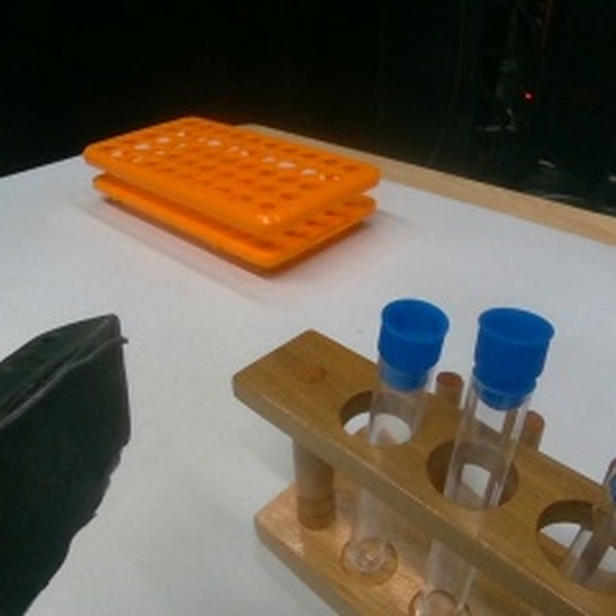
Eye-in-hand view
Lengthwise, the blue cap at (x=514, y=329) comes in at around 0.9 inches.
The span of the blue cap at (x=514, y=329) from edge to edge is 0.6 inches.
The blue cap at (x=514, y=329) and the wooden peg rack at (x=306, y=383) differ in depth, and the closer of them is the blue cap.
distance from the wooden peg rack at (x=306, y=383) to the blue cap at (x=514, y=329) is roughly 2.7 inches
